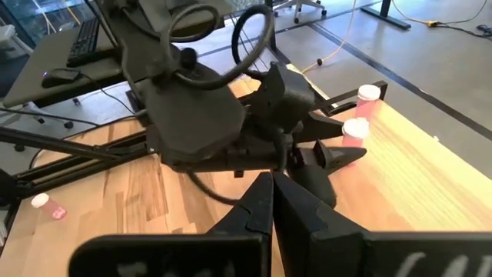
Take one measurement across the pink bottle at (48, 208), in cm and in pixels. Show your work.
Real size ≈ 6.5 cm
Opposite edges: (34, 196), (61, 218)
Size in pixels = √((61 − 34)² + (218 − 196)²) = 35 px
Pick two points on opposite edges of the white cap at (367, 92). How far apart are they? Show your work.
Real size ≈ 2.7 cm
Opposite edges: (358, 92), (380, 92)
Size in pixels = 380 − 358 = 22 px
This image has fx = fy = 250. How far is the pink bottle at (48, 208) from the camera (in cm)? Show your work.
Distance from the camera = focal length × real size / size in pixels = 250 × 6.5 / 35 = 46.4 cm
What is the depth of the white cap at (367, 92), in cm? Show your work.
Distance from the camera = focal length × real size / size in pixels = 250 × 2.7 / 22 = 30.7 cm
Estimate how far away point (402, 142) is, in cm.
33.2
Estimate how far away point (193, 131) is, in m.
0.174
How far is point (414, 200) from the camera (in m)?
0.274
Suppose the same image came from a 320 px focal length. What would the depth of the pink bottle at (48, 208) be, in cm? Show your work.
Distance from the camera = focal length × real size / size in pixels = 320 × 6.5 / 35 = 59.4 cm
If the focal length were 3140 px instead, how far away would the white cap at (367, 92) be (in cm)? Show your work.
Distance from the camera = focal length × real size / size in pixels = 3140 × 2.7 / 22 = 385.4 cm
